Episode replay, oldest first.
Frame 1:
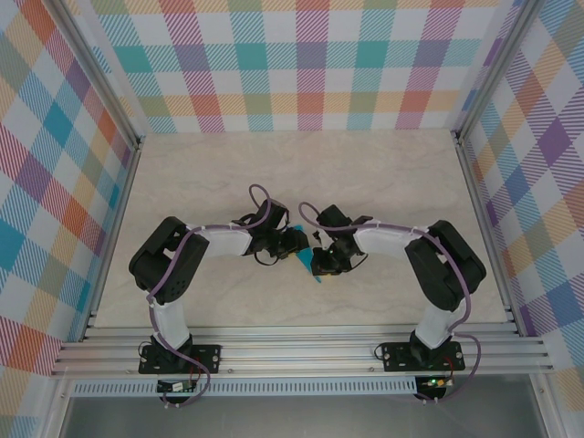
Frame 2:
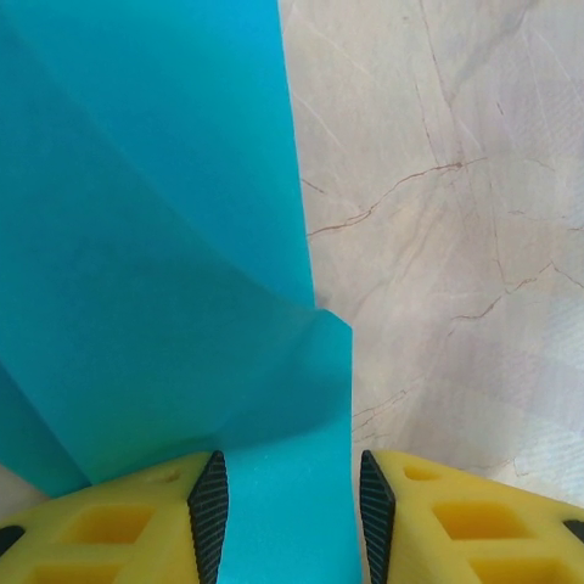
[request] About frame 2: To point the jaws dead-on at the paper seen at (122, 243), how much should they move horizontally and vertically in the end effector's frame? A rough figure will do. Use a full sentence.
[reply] You point straight at the paper seen at (122, 243) after moving 3 centimeters left and 5 centimeters up.
